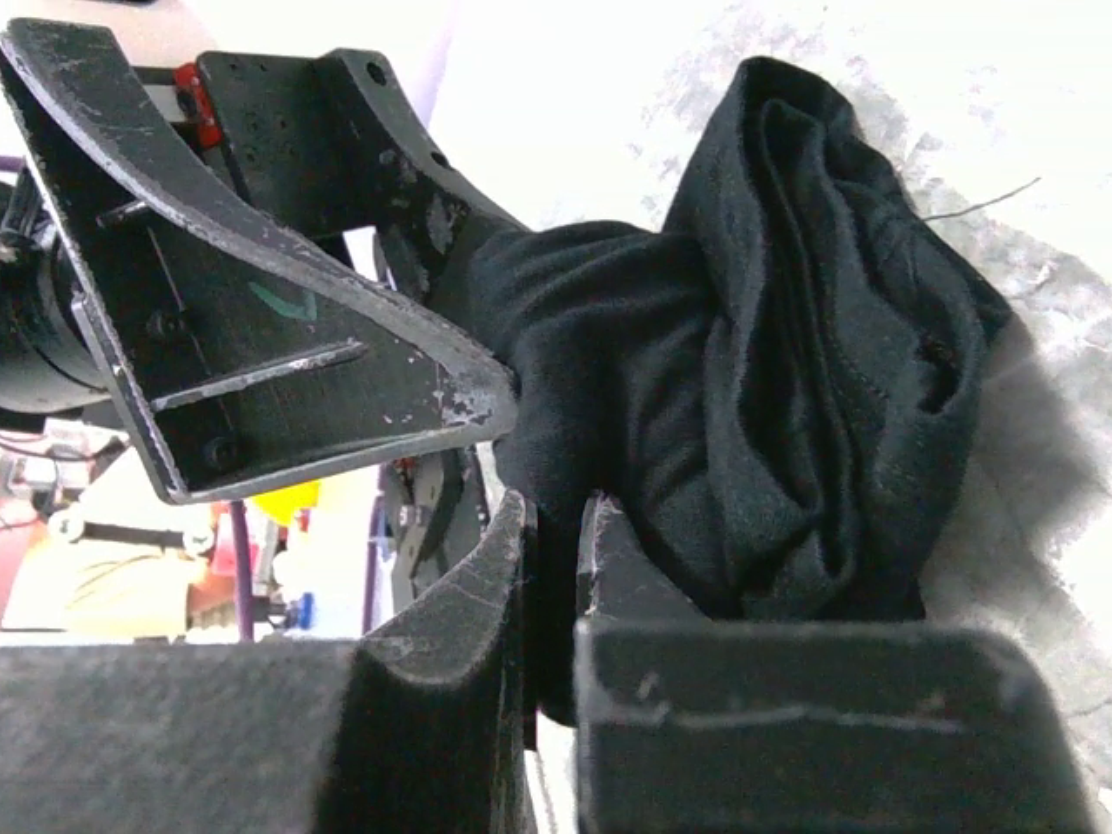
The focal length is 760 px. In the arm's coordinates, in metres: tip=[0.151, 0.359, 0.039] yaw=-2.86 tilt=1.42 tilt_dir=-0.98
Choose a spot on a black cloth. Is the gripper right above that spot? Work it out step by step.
Black cloth: at (742, 350)
Where the gripper would land: (716, 523)
Offset right in the image: about 0.046 m
Offset up in the image: about 0.016 m
Image right, in the arm's axes = (cos(yaw), sin(yaw)) = (cos(-2.86), sin(-2.86)) = (-0.961, -0.278)
Image up, in the arm's axes = (-sin(yaw), cos(yaw)) = (0.278, -0.961)
Move = offset right * image right + offset up * image up = 0.046 * (-0.961, -0.278) + 0.016 * (0.278, -0.961) = (-0.040, -0.028) m
Target = tip + move = (0.151, 0.359) + (-0.040, -0.028) = (0.111, 0.331) m
Length of the move = sqrt((-0.040)^2 + (-0.028)^2) = 0.049 m
Lined up (within 0.02 m)? 0.049 >= 0.02, so no
